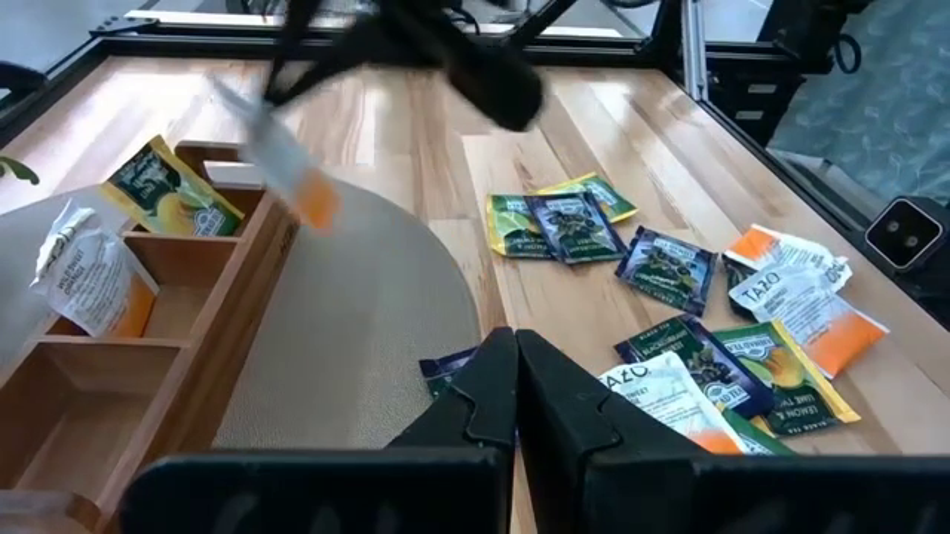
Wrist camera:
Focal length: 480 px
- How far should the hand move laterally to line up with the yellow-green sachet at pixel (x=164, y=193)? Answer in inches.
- Left by 8.2 inches
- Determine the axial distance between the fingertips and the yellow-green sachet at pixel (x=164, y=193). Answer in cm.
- 20.2 centimeters
